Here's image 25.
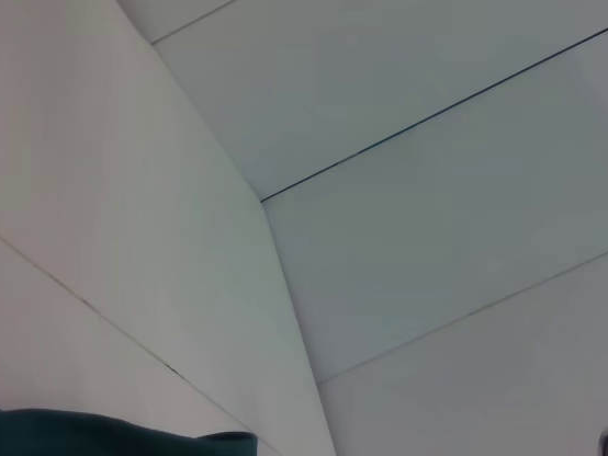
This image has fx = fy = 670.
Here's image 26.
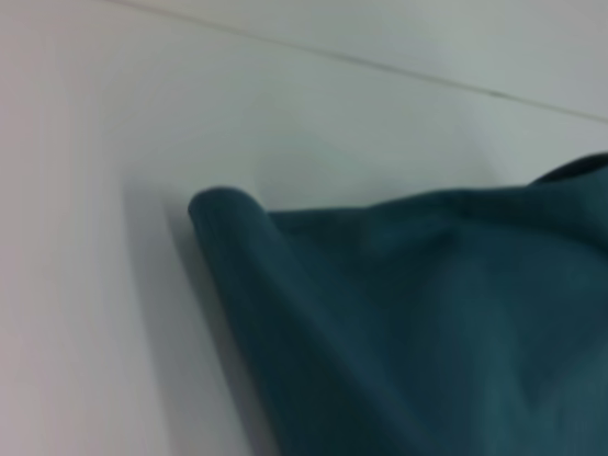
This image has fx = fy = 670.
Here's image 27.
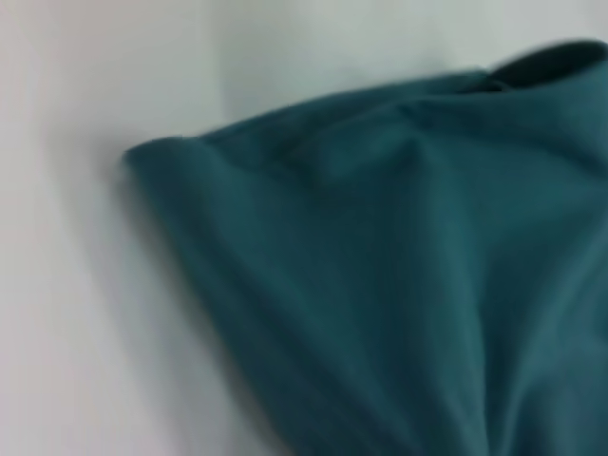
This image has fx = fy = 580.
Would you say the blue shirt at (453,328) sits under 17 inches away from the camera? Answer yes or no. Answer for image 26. Yes
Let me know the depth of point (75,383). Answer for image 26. 8.2 inches
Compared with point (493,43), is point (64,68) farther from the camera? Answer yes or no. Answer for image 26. No
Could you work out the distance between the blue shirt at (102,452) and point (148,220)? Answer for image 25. 13.8 inches
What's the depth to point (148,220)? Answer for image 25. 24.9 inches
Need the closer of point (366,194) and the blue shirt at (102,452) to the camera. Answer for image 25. The blue shirt at (102,452)
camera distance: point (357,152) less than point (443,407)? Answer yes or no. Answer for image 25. No
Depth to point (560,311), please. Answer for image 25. 36.8 inches
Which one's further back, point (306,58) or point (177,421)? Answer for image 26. Point (306,58)
